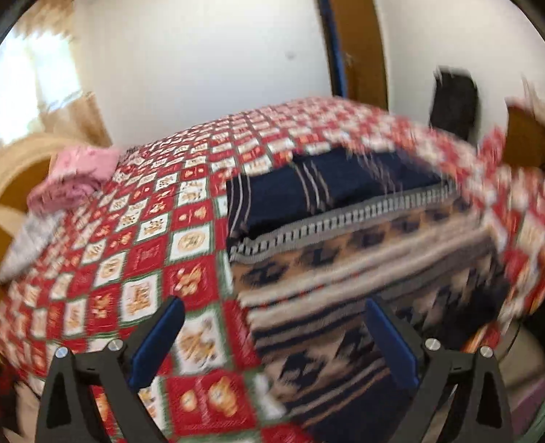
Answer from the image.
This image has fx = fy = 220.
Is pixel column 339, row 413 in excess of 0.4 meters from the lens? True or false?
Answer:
False
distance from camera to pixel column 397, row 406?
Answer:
14.3 centimeters from the camera.
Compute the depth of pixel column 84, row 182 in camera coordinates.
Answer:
75.9 centimeters or so.
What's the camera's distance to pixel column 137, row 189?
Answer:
Approximately 65.3 centimeters.
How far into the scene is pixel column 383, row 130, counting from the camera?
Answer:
The camera is 66.6 centimeters from pixel column 383, row 130.
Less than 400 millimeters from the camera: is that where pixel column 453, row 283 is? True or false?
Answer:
True
